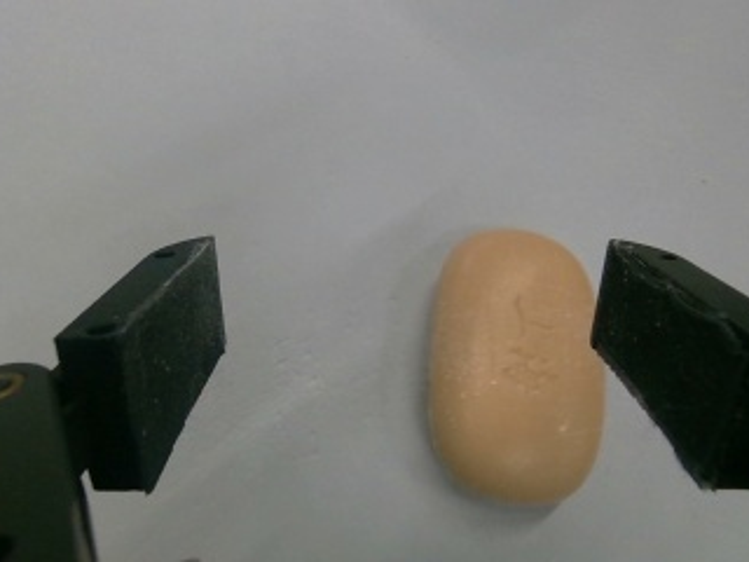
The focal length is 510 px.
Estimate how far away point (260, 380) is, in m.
0.174
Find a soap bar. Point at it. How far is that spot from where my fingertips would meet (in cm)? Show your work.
Where the fingertips would meet: at (399, 259), depth ~ 10.8 cm
Soap bar: at (516, 364), depth ~ 15.9 cm
Forward = object depth - fingertip depth = 15.9 - 10.8 = 5.1 cm
Right of the fingertips ~ 3.9 cm
Down from the fingertips ~ 3.0 cm
Distance = sqrt(forward**2 + right**2 + down**2) = sqrt(5.1**2 + 3.9**2 + 3.0**2) = 7.1 cm
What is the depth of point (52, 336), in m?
0.171
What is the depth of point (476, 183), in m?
0.213
